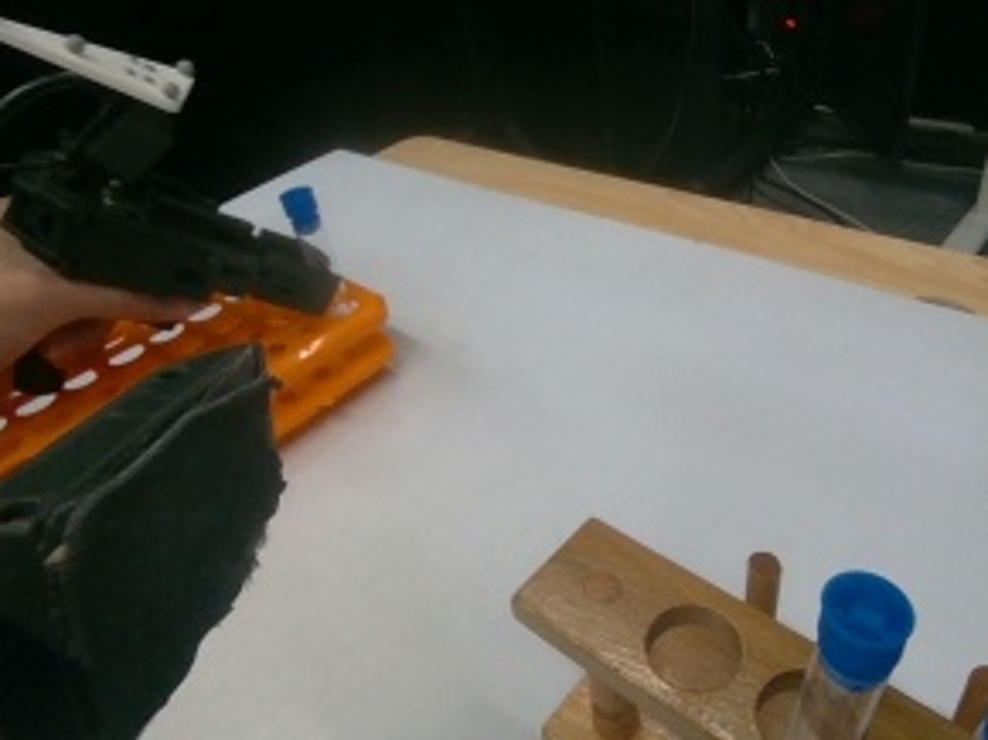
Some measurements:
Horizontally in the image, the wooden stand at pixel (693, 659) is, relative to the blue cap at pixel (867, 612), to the left.
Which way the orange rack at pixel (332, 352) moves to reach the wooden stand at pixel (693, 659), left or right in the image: right.
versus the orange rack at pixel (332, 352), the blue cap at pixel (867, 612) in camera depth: closer
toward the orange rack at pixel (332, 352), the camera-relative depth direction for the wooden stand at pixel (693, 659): farther
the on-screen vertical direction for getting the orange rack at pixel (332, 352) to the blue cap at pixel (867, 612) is down
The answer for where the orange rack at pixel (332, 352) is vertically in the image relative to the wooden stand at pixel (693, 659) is up.
